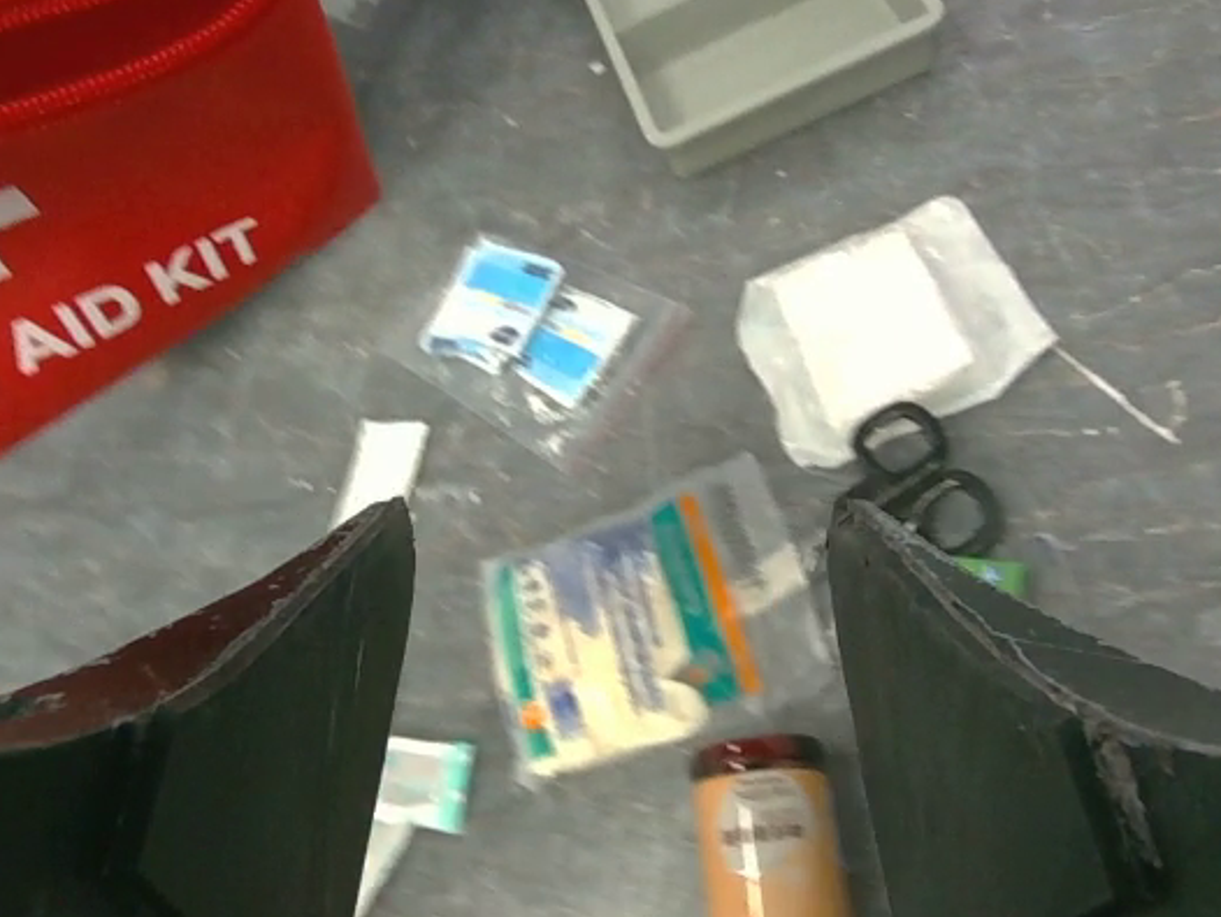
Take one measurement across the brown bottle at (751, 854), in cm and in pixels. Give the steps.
Actual size ≈ 4.2 cm
Endpoints: (700, 861), (838, 843)
Apparent size = √((838 − 700)² + (861 − 843)²) = 139 px
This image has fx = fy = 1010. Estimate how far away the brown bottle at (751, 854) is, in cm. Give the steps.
Distance from the camera = focal length × actual size ÷ apparent size = 1010 × 4.2 ÷ 139 = 30.5 cm
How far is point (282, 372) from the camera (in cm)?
50.8
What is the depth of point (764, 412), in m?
0.413
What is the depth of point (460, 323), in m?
0.471
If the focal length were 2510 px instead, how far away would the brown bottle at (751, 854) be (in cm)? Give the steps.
Distance from the camera = focal length × actual size ÷ apparent size = 2510 × 4.2 ÷ 139 = 75.8 cm
